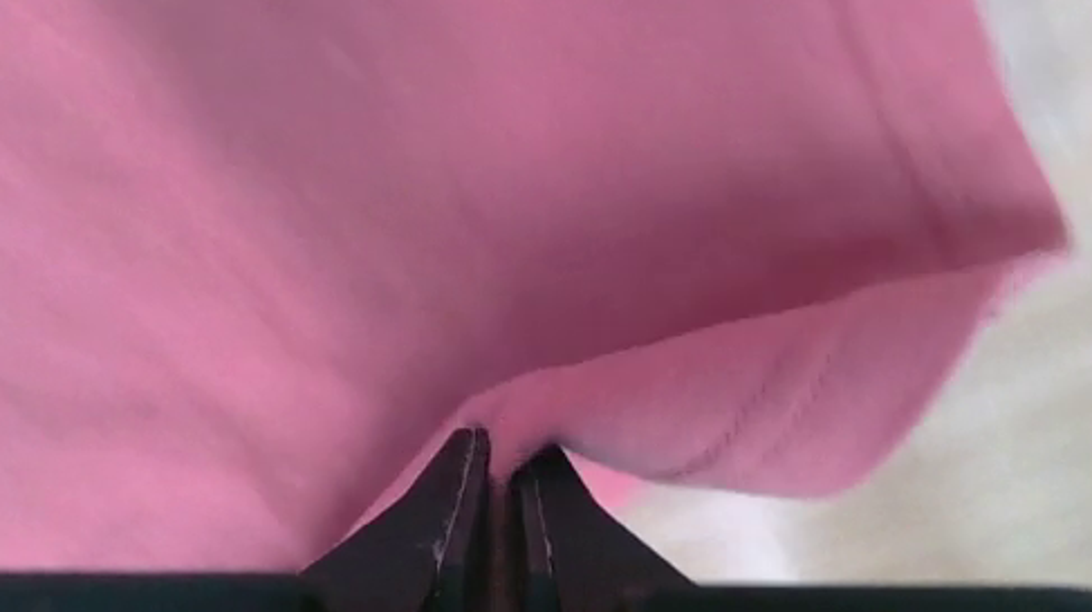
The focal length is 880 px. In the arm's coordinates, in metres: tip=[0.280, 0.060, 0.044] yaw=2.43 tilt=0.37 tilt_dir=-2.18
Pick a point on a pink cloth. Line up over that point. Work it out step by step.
Pink cloth: at (250, 149)
Where the gripper would land: (507, 352)
Error right in the picture ≈ -0.048 m
Error up in the picture ≈ 0.042 m
Picture right, in the arm's axes = (cos(yaw), sin(yaw)) = (cos(2.43), sin(2.43)) = (-0.757, 0.653)
Picture up, in the arm's axes = (-sin(yaw), cos(yaw)) = (-0.653, -0.757)
Move = error right × picture right + error up × picture up = -0.048 × (-0.757, 0.653) + 0.042 × (-0.653, -0.757) = (0.009, -0.063) m
New position = tip + move = (0.280, 0.060) + (0.009, -0.063) = (0.289, -0.003) m
Distance to move = √(0.009² + (-0.063)²) = 0.064 m
Already lined up (within 0.02 m)? 0.064 ≥ 0.02, so no
